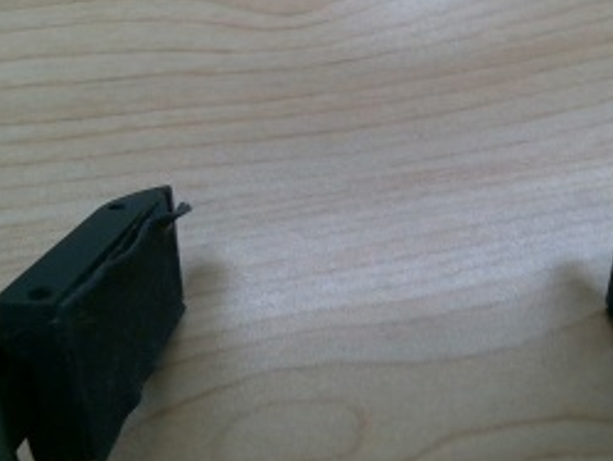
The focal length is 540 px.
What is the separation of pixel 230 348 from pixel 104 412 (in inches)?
1.31

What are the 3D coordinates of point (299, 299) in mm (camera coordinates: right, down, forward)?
(-1, 13, 105)

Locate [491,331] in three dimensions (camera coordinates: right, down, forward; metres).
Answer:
(0.035, 0.019, 0.100)

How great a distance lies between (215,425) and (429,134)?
0.073m

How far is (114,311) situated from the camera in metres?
0.073

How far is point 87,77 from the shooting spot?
0.425 feet

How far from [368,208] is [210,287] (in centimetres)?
3.6

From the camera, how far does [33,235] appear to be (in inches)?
4.56

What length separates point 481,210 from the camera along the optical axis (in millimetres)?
108

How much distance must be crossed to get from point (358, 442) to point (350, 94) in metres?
0.074

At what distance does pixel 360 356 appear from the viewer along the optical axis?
0.100 m

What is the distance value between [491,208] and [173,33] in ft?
0.287

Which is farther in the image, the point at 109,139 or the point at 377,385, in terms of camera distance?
the point at 109,139

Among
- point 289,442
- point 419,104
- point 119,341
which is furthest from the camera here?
point 419,104

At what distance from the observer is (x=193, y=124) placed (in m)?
0.123

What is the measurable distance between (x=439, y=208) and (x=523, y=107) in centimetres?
3.3

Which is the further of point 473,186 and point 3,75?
point 3,75

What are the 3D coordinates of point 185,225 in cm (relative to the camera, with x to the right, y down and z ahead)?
(-2.5, -0.1, 11.5)

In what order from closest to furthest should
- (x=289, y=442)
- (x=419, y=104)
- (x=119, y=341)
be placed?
(x=119, y=341) → (x=289, y=442) → (x=419, y=104)

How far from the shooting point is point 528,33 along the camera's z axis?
125 millimetres

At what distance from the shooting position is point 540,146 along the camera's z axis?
0.113 m

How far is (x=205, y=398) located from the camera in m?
0.100

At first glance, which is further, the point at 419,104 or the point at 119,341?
the point at 419,104
